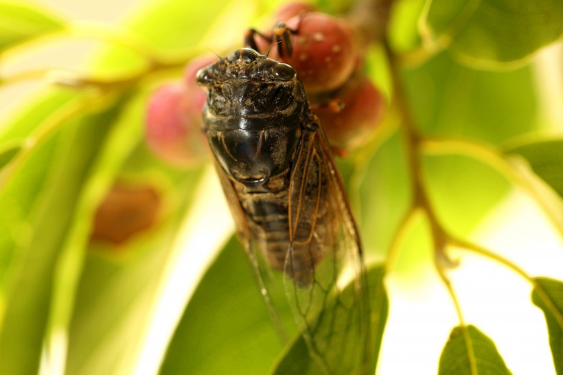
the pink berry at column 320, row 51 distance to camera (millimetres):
120
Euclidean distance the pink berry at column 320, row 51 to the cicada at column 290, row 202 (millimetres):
20
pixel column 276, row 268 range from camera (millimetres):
134
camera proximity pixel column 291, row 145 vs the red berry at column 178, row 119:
pixel column 291, row 145
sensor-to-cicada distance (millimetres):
124
